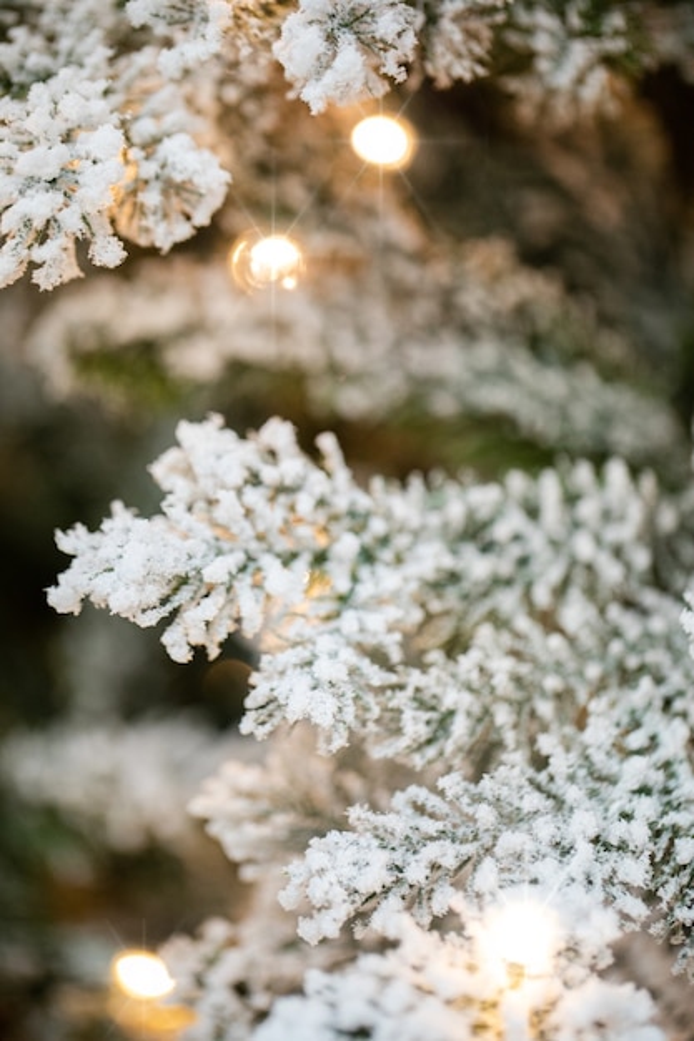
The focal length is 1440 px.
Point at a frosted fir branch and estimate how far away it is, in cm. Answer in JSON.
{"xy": [355, 564], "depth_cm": 44.8}
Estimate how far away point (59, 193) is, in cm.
39.2
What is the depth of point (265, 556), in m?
0.427
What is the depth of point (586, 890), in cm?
39.3
